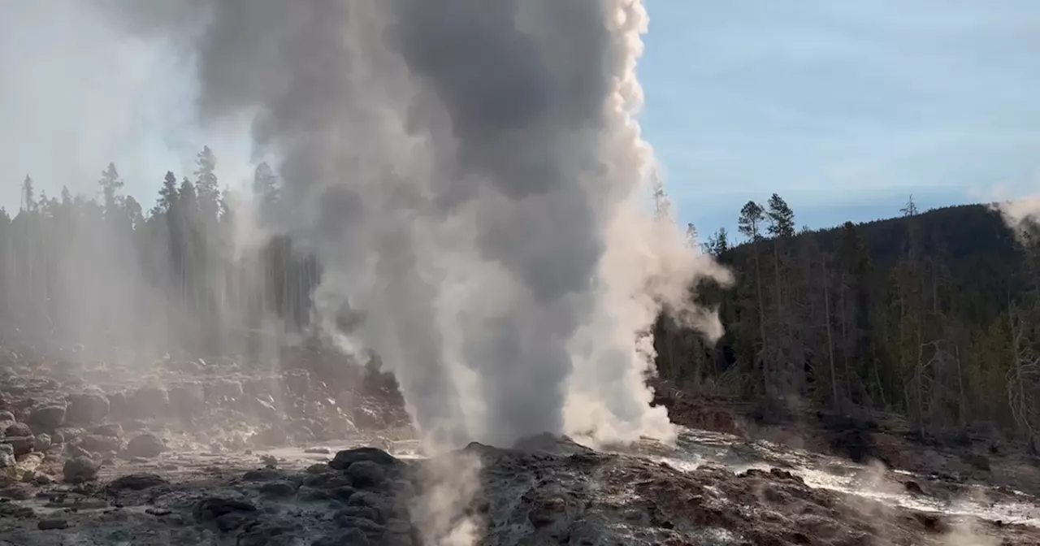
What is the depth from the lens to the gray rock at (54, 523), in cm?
898.4
